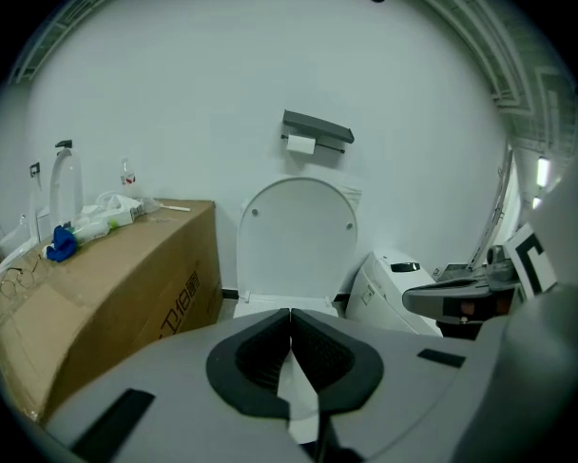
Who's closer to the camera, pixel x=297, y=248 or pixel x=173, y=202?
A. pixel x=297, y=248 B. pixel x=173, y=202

A. pixel x=297, y=248

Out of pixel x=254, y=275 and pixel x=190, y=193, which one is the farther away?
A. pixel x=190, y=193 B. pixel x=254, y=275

A. pixel x=190, y=193

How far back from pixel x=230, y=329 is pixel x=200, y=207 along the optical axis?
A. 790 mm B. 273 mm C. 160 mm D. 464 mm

D. 464 mm

